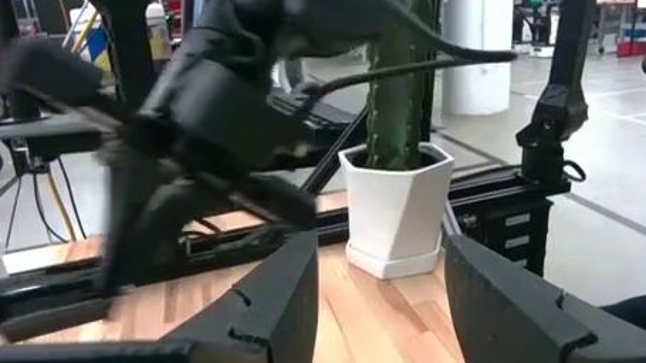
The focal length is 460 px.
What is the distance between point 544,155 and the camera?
0.71 m

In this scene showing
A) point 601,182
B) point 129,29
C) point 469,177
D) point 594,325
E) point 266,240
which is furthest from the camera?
point 601,182

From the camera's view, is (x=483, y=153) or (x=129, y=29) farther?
(x=483, y=153)

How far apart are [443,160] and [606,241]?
1.95 metres

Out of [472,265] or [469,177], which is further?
[469,177]

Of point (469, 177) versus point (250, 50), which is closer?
point (250, 50)

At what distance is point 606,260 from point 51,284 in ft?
6.85

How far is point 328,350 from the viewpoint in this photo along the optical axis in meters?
0.45

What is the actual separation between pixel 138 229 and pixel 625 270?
7.010ft

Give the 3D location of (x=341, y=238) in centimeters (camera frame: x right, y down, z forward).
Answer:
(2.7, 8.2, 65.9)

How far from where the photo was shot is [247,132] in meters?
0.23

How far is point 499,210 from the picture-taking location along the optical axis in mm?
711

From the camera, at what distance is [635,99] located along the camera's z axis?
4.39m

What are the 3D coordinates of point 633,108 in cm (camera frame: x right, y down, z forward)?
(291.4, -68.4, 413.0)

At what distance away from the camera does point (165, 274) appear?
607 mm

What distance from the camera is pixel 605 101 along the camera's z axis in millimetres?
4436

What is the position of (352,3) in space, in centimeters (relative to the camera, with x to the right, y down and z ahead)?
(1.5, -9.0, 23.0)

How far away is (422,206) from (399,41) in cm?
18.7

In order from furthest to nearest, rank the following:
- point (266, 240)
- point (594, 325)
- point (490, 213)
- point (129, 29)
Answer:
point (490, 213) > point (266, 240) > point (129, 29) > point (594, 325)

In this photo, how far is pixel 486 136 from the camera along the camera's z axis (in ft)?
11.63

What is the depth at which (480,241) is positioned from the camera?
0.72 metres

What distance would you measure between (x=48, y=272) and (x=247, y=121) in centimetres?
53.0

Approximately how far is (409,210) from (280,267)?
0.46m
